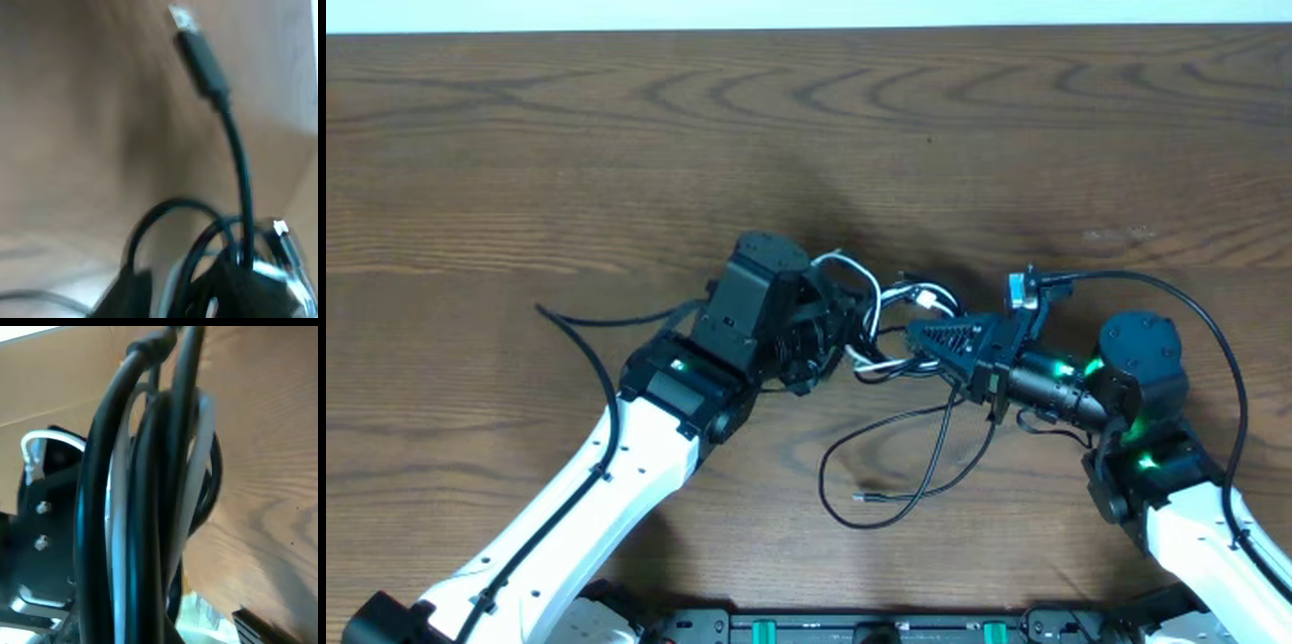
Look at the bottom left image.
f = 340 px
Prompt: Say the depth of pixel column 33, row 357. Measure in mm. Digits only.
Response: 867

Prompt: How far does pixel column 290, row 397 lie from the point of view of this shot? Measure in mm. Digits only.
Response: 322

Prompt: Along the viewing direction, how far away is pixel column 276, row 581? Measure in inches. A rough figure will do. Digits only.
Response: 18

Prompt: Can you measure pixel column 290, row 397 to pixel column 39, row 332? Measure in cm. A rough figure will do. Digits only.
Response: 78

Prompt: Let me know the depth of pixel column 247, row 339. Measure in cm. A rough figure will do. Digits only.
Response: 36

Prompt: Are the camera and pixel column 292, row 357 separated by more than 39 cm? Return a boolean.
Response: False

